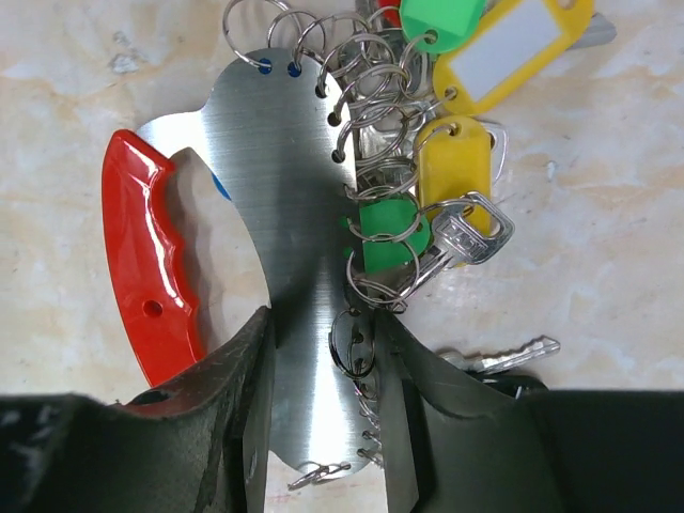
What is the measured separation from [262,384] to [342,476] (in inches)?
3.33

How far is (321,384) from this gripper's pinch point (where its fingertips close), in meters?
0.025

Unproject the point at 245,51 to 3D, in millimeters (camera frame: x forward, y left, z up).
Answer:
(127, 30, 64)

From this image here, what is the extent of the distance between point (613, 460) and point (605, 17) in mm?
133

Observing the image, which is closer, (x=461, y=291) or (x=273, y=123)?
(x=273, y=123)

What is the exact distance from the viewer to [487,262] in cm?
14.4

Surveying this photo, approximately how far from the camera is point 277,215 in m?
0.133

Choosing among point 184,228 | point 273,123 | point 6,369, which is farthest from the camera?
point 6,369

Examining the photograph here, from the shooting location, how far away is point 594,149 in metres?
0.130

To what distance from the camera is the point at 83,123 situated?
0.449 ft

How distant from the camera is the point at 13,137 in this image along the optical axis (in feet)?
0.459

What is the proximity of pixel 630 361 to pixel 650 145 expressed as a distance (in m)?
0.078

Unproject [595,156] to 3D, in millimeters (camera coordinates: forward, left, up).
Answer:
(131, -80, 33)

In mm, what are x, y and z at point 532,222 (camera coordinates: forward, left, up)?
(139, -63, 12)

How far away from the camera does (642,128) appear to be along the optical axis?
127mm

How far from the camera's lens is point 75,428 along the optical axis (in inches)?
1.30

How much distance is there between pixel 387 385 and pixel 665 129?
0.115m

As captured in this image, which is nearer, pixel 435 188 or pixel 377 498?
pixel 435 188

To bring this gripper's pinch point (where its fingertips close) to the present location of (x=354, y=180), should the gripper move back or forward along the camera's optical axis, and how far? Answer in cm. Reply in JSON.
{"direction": "back", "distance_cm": 2.1}

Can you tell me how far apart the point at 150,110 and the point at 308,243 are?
6.7 centimetres

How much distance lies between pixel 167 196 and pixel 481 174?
103mm

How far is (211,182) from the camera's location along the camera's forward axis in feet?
0.462

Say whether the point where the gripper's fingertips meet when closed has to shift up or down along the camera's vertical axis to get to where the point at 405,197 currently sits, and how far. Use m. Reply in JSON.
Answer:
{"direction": "up", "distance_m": 0.040}

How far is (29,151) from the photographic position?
0.141 m

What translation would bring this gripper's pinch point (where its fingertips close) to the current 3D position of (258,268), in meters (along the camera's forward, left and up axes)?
(0.001, 0.026, 0.017)

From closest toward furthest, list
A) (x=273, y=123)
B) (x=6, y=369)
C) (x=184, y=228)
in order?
1. (x=273, y=123)
2. (x=184, y=228)
3. (x=6, y=369)

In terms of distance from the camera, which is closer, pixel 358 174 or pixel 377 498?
pixel 358 174
